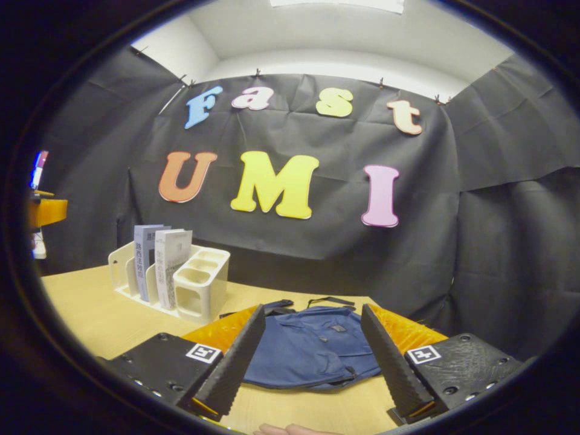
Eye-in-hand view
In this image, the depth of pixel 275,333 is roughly 38.0 centimeters.
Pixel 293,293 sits 78.2 centimeters from the camera.
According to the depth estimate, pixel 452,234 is 67.7 centimeters from the camera.
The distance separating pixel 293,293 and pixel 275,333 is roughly 41.0 centimeters.
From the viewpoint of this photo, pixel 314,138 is 89.1 centimeters away.
